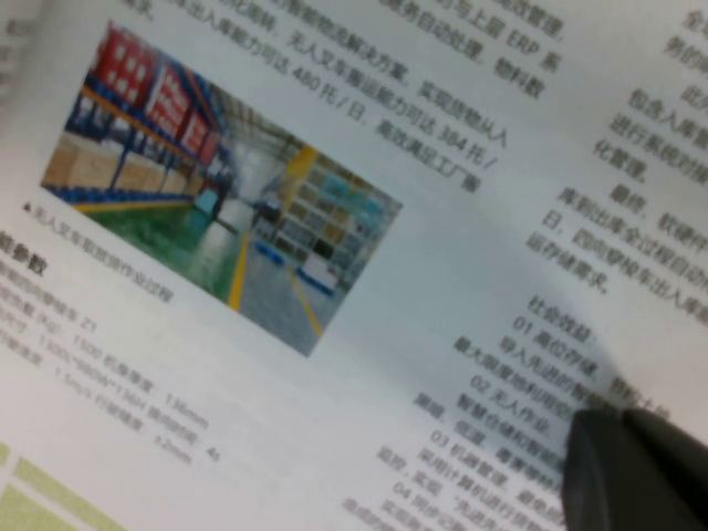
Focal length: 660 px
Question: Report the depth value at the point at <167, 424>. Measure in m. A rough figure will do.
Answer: 0.14

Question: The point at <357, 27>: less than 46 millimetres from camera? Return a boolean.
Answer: false

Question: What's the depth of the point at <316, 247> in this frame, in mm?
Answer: 126

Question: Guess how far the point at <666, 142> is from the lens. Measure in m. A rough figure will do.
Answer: 0.11

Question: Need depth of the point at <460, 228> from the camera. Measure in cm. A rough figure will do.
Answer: 12

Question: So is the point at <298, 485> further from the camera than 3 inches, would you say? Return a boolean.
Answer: true

